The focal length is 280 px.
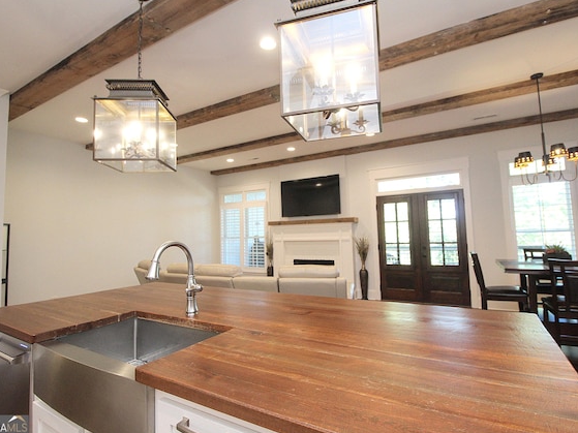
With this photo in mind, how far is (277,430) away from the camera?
58 centimetres

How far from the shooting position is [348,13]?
3.64ft

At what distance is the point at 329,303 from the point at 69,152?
17.4 ft

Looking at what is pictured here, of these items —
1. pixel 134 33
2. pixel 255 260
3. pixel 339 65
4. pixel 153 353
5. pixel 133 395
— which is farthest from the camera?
pixel 255 260

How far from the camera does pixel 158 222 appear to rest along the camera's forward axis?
20.3 ft

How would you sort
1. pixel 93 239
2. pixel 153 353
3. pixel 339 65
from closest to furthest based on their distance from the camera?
pixel 339 65 → pixel 153 353 → pixel 93 239

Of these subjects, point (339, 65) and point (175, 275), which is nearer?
point (339, 65)

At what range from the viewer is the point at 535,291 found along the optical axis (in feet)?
9.64

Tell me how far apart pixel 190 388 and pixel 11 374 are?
118cm

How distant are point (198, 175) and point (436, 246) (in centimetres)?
565

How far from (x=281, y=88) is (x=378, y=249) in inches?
191

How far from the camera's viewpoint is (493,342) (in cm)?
96

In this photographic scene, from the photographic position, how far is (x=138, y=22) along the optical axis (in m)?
2.03

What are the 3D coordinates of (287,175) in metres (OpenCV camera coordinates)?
(-0.02, -0.98, 6.70)

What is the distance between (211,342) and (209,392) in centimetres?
34

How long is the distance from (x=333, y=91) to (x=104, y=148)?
57.5 inches

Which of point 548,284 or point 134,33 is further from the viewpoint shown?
point 548,284

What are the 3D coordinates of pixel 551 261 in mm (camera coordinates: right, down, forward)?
(2349, 406, 2502)

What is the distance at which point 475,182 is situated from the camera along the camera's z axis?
4.82 m

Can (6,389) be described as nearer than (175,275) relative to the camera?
Yes

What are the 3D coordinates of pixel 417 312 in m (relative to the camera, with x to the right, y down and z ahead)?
(0.62, 0.46, 1.36)

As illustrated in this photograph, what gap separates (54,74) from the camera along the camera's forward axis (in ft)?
8.93

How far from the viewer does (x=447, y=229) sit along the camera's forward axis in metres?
5.03
